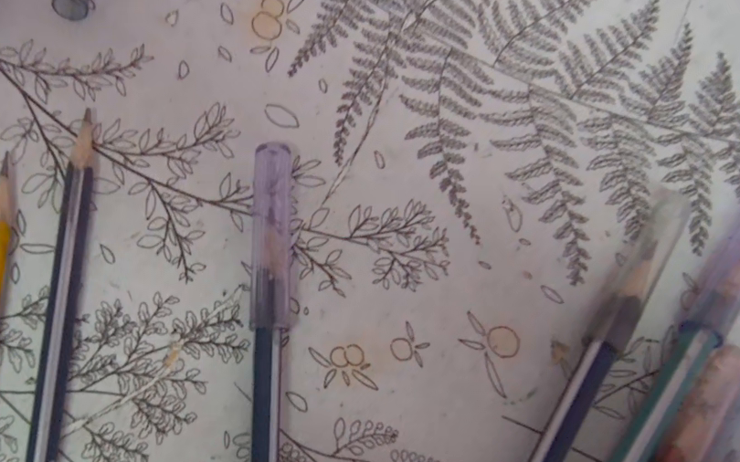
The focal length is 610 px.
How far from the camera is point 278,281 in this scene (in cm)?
15.9

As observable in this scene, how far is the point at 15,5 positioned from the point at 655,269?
190 millimetres

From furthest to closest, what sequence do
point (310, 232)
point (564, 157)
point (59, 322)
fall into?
1. point (564, 157)
2. point (310, 232)
3. point (59, 322)

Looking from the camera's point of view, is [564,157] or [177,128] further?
[564,157]

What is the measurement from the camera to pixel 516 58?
0.202 m

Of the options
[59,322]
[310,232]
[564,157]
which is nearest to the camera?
[59,322]

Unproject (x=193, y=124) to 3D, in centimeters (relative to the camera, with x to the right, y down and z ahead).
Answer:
(-5.0, -2.7, 16.9)

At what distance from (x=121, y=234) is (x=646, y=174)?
150mm

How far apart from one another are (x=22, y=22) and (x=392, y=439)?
0.484 ft

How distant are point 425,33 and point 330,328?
89 mm

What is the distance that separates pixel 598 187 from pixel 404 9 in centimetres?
7.4

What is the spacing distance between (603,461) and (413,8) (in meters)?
0.130

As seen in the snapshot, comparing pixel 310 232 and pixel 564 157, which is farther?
pixel 564 157

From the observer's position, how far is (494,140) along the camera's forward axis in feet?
0.628

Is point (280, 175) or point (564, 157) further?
point (564, 157)

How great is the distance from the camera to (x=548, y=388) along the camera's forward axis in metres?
0.172

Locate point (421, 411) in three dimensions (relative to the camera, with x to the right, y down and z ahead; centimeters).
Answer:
(1.2, 4.4, 16.0)

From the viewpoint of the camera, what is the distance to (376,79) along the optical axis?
188 mm

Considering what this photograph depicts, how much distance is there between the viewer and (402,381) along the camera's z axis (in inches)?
6.35

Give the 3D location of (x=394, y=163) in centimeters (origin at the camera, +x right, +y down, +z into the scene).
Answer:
(0.5, -1.6, 18.1)

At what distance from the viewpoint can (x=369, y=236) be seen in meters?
0.172

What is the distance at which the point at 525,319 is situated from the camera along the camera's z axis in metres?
0.176

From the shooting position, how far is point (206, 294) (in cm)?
15.5
